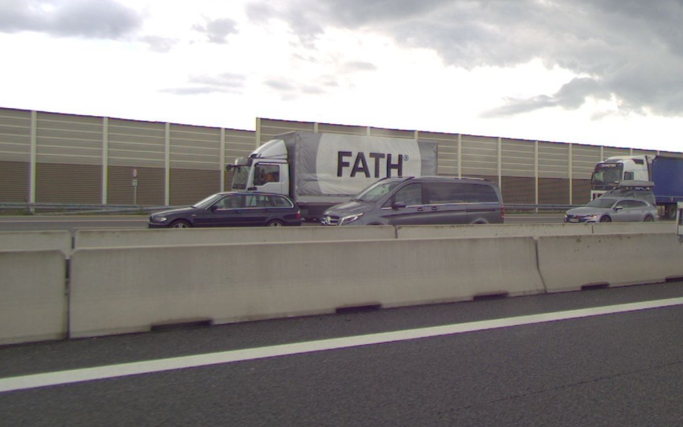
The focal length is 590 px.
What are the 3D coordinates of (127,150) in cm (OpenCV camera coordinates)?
(-1412, -404, 4025)

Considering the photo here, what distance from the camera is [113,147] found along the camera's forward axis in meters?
39.7

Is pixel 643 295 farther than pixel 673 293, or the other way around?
pixel 643 295

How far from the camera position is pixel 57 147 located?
37882 mm

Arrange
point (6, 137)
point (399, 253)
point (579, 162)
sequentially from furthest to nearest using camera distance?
point (579, 162) → point (6, 137) → point (399, 253)

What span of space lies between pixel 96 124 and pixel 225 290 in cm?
3624

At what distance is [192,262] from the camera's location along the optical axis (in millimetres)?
6332

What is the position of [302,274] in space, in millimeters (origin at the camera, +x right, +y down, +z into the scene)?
(-438, 675, 6886)

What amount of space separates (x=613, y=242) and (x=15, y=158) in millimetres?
37895

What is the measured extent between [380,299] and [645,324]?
9.75 feet

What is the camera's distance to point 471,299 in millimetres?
7655

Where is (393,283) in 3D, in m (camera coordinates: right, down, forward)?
(0.66, 0.84, 7.32)

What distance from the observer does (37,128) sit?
37.2 meters

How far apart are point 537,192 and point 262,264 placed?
45.3 meters

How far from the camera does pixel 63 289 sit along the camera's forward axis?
5838 mm

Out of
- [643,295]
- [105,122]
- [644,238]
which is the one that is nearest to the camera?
[644,238]

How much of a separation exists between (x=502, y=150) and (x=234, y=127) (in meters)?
21.4

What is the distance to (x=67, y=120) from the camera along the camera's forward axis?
3812 cm

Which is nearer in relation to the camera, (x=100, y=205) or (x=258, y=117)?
(x=100, y=205)

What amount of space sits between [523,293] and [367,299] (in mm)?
2410

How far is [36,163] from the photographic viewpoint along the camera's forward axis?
122 ft

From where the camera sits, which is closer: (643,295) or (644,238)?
(644,238)

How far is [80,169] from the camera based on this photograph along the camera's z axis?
38489 mm
